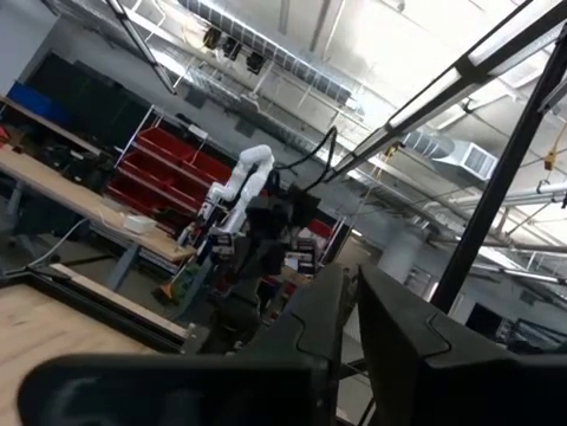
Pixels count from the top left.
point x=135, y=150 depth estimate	4969 mm
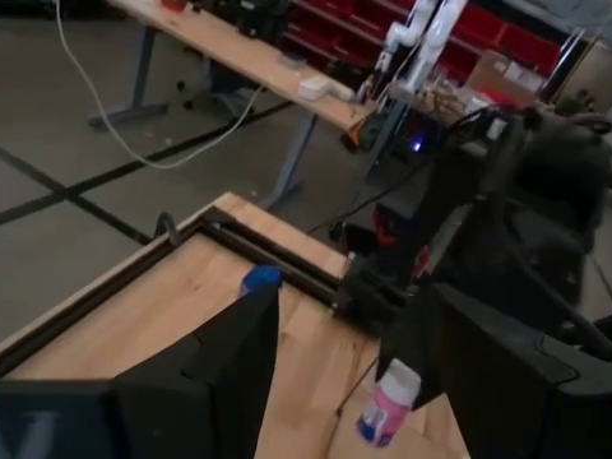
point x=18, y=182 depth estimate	2070 mm
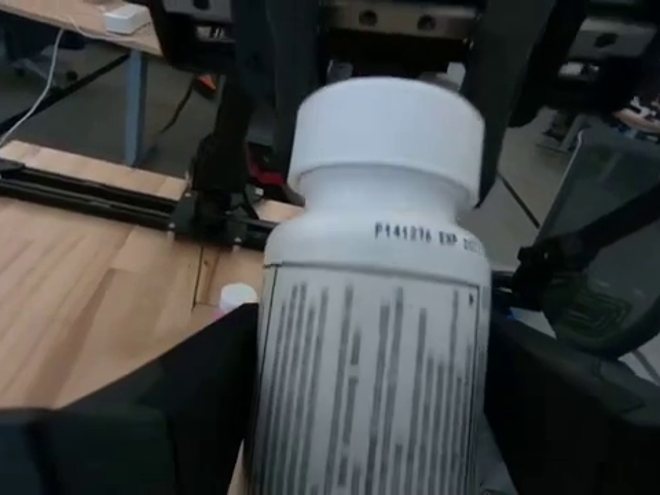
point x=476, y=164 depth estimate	101 mm
